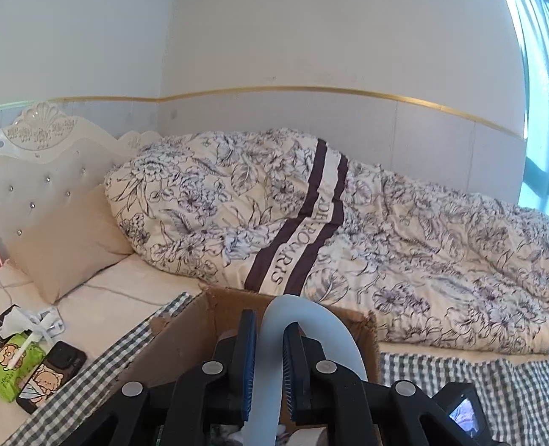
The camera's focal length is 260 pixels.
From the camera, the surface at <64, 238> is more distant than the open cardboard box seen at <175, 342> by 12.5 inches.
From the camera, the surface at <292, 104> is more distant than the surface at <194, 286> by 23.6 inches.
Looking through the camera, the beige pillow seen at <65, 241> is about 22.5 inches away.
In the real scene, the surface at <181, 358> and the beige pillow seen at <65, 241> are separated by 23.0 inches, point to point.
The surface at <134, 293> is at a depth of 20.8 inches.
